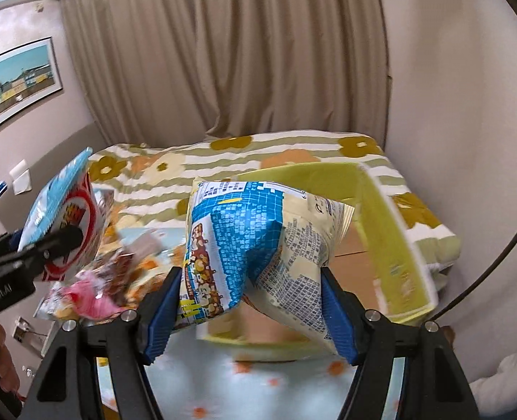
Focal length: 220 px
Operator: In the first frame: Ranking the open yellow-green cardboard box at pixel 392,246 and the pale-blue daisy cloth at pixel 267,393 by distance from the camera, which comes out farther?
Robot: open yellow-green cardboard box
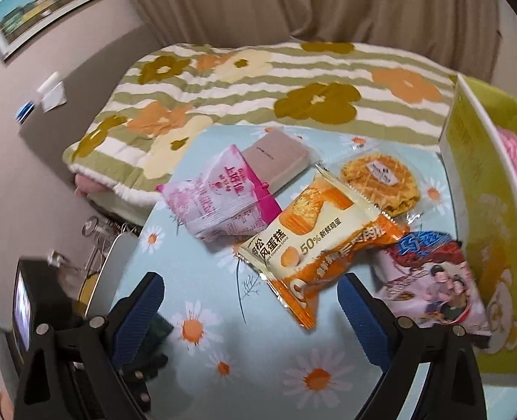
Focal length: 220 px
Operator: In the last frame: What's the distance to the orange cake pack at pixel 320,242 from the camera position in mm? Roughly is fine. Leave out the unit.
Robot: 149
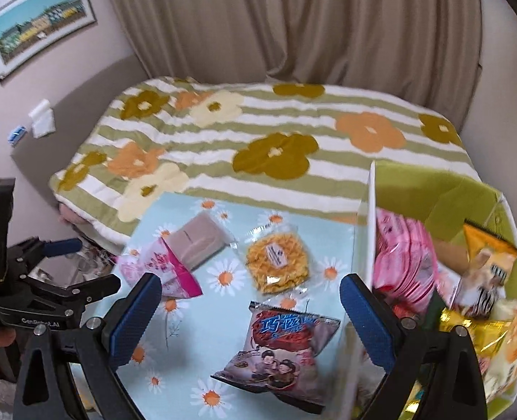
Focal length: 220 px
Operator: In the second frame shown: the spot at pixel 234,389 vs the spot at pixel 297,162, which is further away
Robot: spot at pixel 297,162
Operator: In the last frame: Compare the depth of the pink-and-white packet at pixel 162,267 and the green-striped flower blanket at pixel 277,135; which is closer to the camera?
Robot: pink-and-white packet
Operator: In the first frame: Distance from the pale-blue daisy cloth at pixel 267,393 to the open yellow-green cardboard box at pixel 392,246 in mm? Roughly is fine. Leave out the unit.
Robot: 256
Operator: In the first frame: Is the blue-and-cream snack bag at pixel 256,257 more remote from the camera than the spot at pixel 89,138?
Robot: no
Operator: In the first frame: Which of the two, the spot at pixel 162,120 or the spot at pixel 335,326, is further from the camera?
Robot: spot at pixel 162,120
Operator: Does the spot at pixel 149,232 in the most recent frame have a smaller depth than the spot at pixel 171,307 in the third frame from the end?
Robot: no
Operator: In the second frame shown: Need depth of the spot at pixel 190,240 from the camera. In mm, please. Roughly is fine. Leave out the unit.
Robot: 233
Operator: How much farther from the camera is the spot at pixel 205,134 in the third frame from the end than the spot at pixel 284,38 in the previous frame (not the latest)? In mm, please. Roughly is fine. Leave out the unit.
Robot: 446
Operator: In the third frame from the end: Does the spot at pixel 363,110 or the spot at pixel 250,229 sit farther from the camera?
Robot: spot at pixel 363,110
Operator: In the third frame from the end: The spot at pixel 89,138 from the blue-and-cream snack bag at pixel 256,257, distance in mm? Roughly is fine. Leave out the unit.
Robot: 1782
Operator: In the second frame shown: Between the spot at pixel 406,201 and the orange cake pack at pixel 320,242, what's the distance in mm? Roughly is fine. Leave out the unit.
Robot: 111
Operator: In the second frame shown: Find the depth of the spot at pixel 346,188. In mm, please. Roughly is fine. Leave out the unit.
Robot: 173
